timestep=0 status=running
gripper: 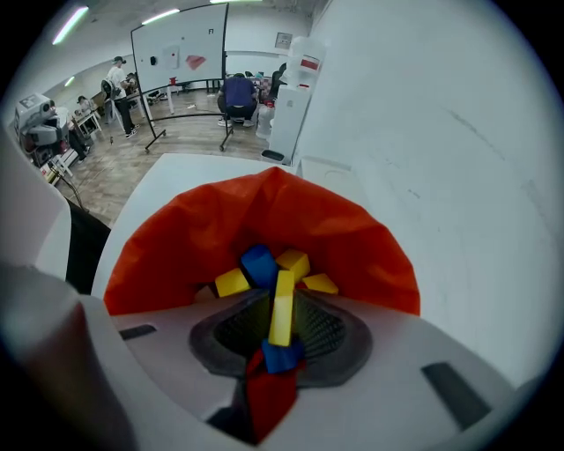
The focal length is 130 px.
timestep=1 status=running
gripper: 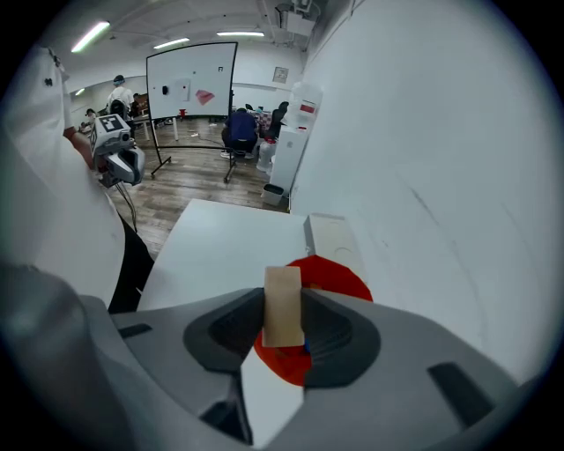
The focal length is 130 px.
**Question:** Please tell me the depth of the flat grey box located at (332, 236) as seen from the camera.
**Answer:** 0.38 meters

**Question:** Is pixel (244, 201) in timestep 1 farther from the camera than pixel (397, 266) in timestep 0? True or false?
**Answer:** true

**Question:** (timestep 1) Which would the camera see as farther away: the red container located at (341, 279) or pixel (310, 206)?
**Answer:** pixel (310, 206)

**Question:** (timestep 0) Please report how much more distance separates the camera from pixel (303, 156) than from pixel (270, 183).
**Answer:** 0.21 meters

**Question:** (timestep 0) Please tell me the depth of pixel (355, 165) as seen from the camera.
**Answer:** 0.31 meters

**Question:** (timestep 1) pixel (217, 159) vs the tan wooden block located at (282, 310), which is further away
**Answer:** pixel (217, 159)

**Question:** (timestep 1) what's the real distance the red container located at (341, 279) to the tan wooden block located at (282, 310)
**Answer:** 0.12 meters

